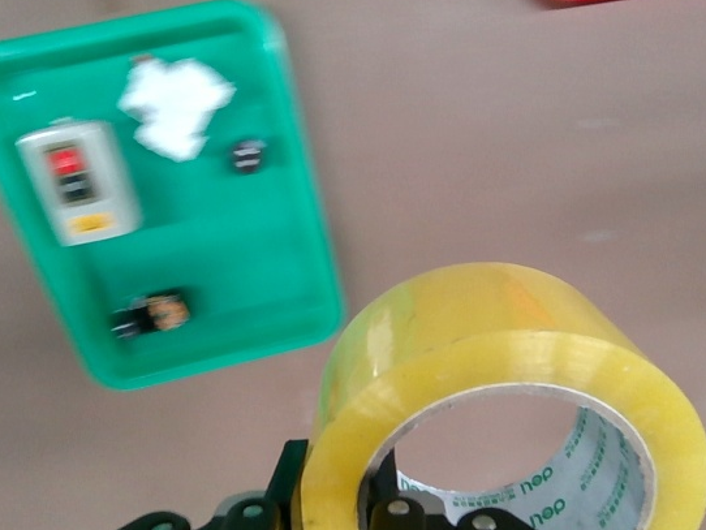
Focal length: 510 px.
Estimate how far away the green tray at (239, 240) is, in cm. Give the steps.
Actual size ≈ 33.4 cm
Opposite edges: (107, 22), (187, 375)
Size in the image = √((187 − 107)² + (375 − 22)²) = 362 px
Depth = focal length × actual size ÷ size in the image = 510 × 33.4 ÷ 362 = 47.1 cm
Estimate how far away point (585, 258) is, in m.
0.586
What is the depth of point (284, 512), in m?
0.125
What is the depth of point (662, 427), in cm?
12.2
